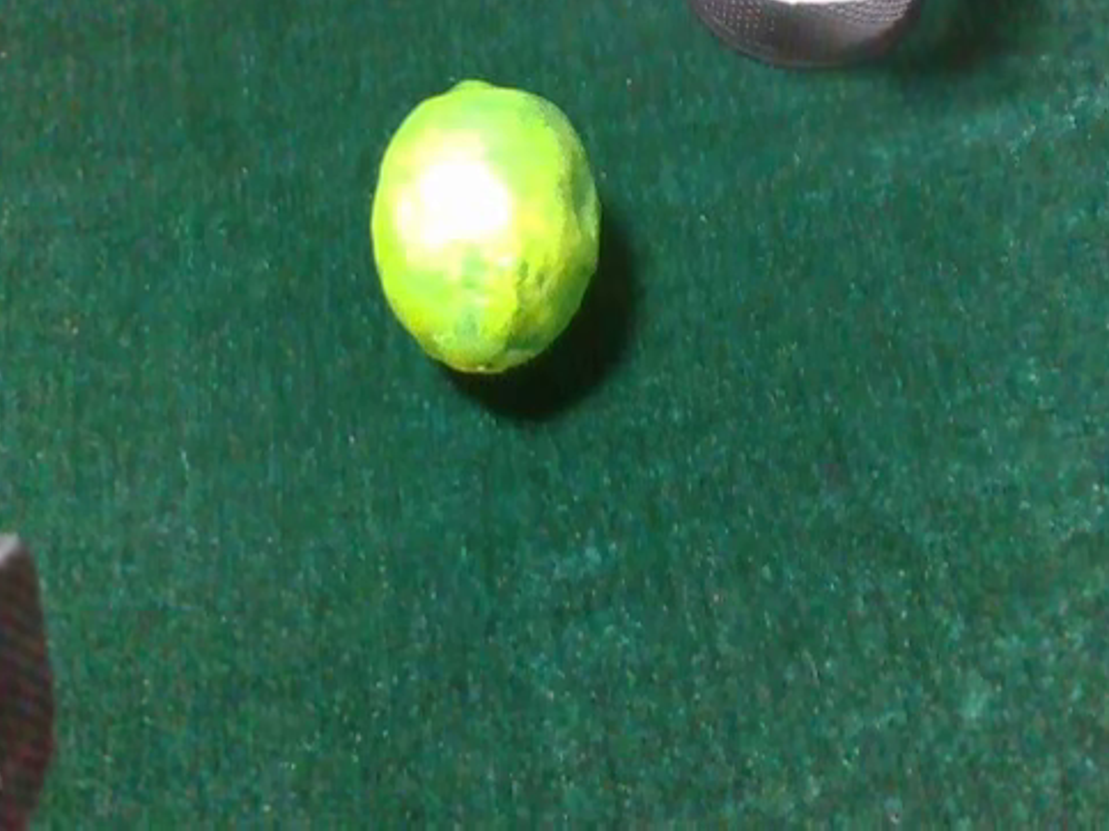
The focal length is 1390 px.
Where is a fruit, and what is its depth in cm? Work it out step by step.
Location: (485, 226)
Edge pixels: (485, 83), (485, 373)
Span in pixels = 373 - 83 = 290 px
True span ~ 7.8 cm
Distance = focal length * true span / span in pixels = 1390 * 7.8 / 290 = 37.4 cm
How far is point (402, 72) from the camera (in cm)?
46.4
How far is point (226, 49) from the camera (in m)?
0.471
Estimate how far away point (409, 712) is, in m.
0.352
